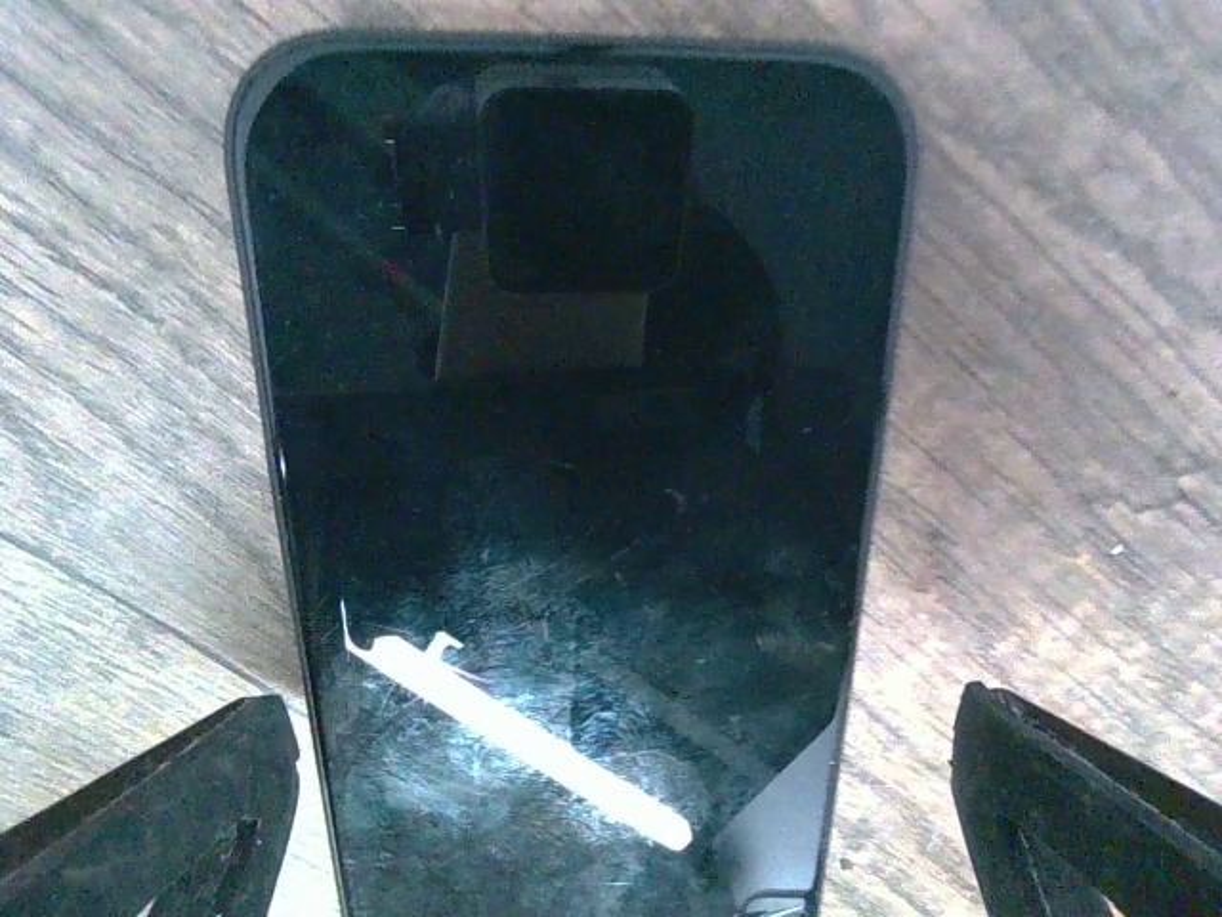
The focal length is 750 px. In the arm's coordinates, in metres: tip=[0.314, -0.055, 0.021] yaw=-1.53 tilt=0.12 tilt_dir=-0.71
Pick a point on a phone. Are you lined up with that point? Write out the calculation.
Phone: pixel (569, 281)
Spot straight below the gripper: (617, 695)
Gap right in the image ≈ -0.005 m
Gap up in the image ≈ 0.055 m
Image right, in the arm's axes = (cos(yaw), sin(yaw)) = (cos(-1.53), sin(-1.53)) = (0.041, -0.999)
Image up, in the arm's axes = (-sin(yaw), cos(yaw)) = (0.999, 0.041)
Move = gap right × image right + gap up × image up = -0.005 × (0.041, -0.999) + 0.055 × (0.999, 0.041) = (0.055, 0.007) m
Target = tip + move = (0.314, -0.055) + (0.055, 0.007) = (0.369, -0.048) m
Distance to move = √(0.055² + 0.007²) = 0.055 m
Lined up (within 0.02 m)? 0.055 ≥ 0.02, so no
